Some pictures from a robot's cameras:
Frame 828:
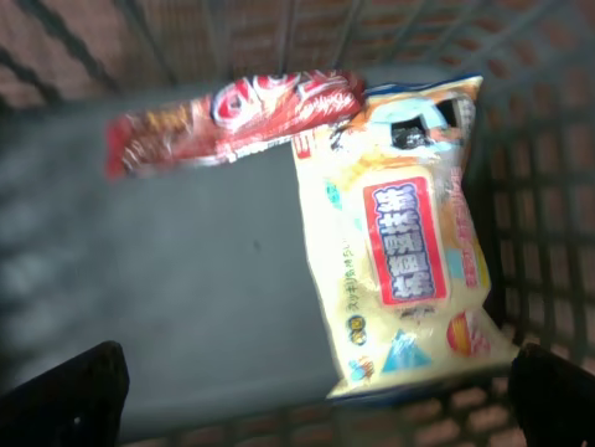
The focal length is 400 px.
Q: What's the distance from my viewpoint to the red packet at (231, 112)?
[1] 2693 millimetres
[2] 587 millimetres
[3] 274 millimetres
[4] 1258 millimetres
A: 3
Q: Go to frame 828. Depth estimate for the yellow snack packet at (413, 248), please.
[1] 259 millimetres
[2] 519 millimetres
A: 1
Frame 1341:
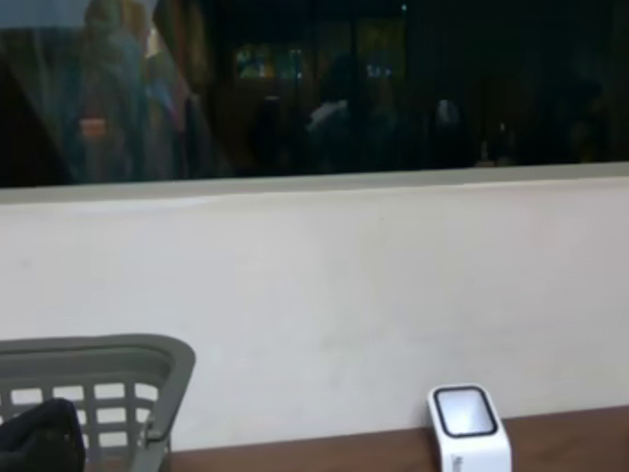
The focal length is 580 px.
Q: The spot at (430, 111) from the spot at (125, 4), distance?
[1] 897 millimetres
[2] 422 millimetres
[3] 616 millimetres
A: 2
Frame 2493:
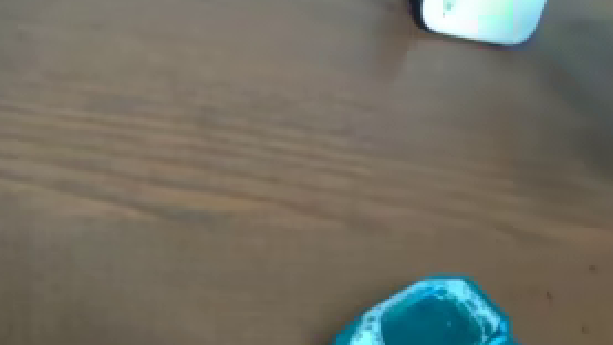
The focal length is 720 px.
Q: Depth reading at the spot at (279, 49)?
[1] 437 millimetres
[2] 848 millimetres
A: 1
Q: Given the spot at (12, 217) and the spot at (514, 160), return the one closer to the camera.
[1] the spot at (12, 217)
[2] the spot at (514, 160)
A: 1
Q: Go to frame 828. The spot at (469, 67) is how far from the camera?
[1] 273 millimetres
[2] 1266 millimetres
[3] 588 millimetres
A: 1
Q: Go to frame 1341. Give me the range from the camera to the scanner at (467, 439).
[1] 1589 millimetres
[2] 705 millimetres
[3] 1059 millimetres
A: 2
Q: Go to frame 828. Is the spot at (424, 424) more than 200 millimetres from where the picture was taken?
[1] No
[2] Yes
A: 2
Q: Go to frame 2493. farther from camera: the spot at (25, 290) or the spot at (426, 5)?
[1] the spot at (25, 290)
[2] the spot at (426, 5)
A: 2
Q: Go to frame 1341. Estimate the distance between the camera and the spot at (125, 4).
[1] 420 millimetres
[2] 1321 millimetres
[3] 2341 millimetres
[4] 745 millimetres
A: 4
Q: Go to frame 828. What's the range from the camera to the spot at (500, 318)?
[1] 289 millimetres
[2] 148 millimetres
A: 1
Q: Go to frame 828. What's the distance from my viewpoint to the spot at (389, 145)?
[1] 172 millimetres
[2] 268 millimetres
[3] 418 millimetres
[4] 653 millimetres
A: 2
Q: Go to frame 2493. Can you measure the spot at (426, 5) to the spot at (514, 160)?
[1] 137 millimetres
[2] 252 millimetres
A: 1
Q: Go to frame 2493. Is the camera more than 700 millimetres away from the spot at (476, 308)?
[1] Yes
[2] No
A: 2
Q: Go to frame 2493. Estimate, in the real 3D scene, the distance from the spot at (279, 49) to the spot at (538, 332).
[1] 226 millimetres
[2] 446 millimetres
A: 1
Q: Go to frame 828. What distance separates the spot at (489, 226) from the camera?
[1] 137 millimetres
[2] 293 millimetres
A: 2
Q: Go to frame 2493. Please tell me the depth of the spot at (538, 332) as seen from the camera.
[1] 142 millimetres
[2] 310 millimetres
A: 2
